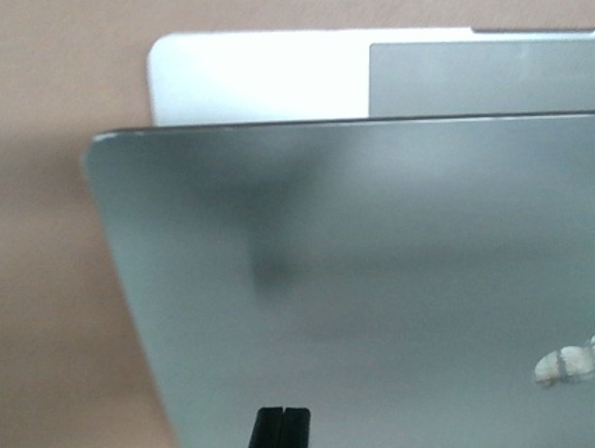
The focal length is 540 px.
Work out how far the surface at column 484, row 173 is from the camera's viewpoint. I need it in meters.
0.202 m from the camera.
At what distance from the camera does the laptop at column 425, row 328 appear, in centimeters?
Looks like 23.1 cm.
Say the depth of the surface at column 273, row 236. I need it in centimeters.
20.6 cm or so.
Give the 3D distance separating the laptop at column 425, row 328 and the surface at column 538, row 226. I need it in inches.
About 2.5 in.
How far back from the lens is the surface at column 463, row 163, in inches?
7.9 in.
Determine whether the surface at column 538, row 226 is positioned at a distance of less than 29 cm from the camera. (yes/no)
yes
